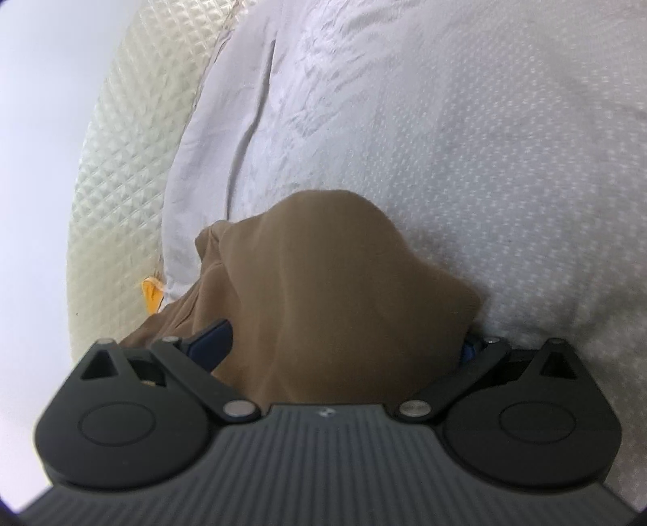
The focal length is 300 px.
So how far away from us is the surface at (161, 65) in this picture?
71.4 cm.
What's the distance to the surface at (115, 156) from the camera position?
74.0 cm.
the surface at (213, 141) further than 100 cm from cam
Answer yes or no.
No.
Ranking the surface at (401, 467) and the surface at (242, 78) by distance from the camera, which comes out farther?
The surface at (242, 78).
Range to the surface at (305, 499)?
3.7 cm.
Checking: how far is the surface at (273, 8) from my camera right now?
56.6 cm.
